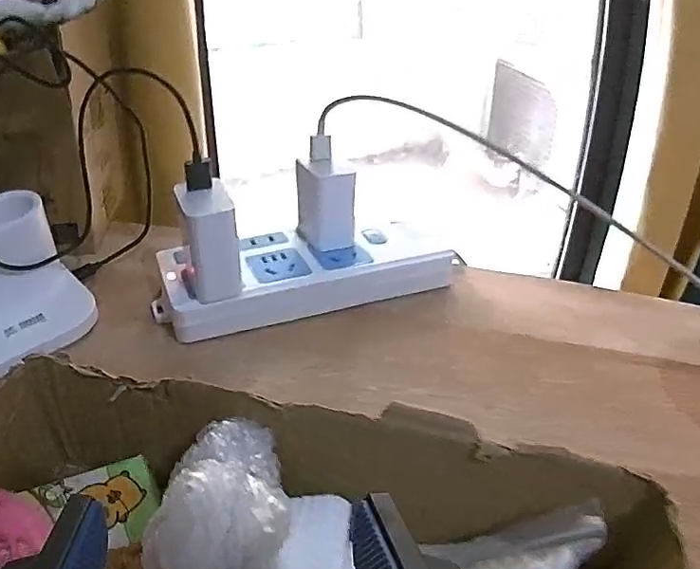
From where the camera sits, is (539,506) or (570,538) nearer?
(570,538)

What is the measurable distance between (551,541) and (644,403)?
17.6 centimetres

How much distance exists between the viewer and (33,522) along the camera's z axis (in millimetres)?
156

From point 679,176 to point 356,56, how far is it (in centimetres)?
127.8

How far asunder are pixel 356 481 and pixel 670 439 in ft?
0.651

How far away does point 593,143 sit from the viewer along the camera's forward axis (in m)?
1.116

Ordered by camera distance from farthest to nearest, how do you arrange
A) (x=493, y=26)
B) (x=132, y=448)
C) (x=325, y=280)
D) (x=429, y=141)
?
(x=429, y=141) → (x=493, y=26) → (x=325, y=280) → (x=132, y=448)

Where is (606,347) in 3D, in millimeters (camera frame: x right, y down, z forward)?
(168, 36, 353)

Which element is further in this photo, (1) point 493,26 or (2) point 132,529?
(1) point 493,26

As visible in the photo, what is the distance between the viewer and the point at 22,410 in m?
0.214

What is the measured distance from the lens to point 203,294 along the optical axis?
0.321m

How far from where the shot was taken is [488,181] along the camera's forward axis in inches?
81.25

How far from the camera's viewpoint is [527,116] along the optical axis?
64.21 inches

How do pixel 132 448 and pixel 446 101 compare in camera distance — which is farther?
pixel 446 101

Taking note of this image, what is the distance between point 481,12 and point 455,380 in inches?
58.10

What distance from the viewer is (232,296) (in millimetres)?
330

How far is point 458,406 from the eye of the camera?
12.02 inches

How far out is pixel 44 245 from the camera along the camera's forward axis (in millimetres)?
336

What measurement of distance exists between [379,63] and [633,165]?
97.5cm

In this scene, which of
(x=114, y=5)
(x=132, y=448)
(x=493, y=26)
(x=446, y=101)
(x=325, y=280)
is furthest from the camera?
(x=446, y=101)

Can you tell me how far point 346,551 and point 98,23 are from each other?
1.402ft

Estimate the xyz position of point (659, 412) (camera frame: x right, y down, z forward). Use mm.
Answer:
(186, 68, 304)

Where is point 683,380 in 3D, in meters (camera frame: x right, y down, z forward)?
(0.218, 0.053, 0.329)
